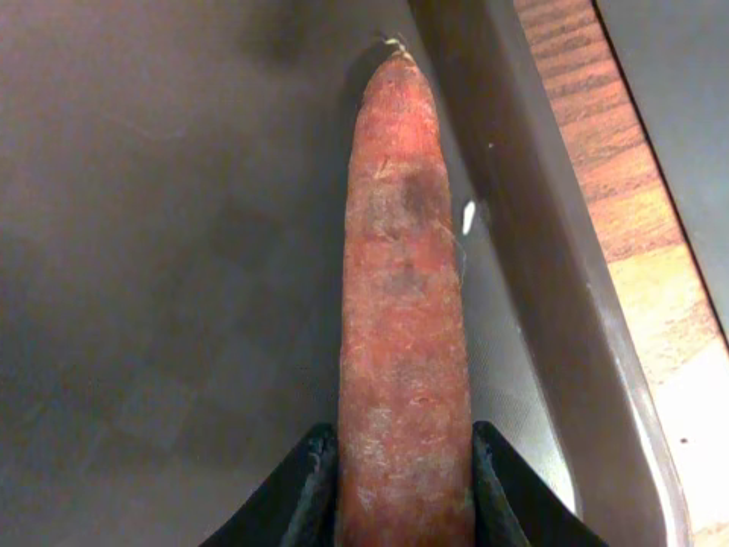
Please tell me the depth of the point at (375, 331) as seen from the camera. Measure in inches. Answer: 3.2 inches.
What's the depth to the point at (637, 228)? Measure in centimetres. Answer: 10.4 centimetres.
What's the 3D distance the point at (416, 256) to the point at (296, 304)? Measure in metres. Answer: 0.028 metres.
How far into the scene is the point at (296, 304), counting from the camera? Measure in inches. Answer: 3.9 inches.
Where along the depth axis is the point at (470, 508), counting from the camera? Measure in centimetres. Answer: 7.4 centimetres.
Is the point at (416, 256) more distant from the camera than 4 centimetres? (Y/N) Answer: Y.
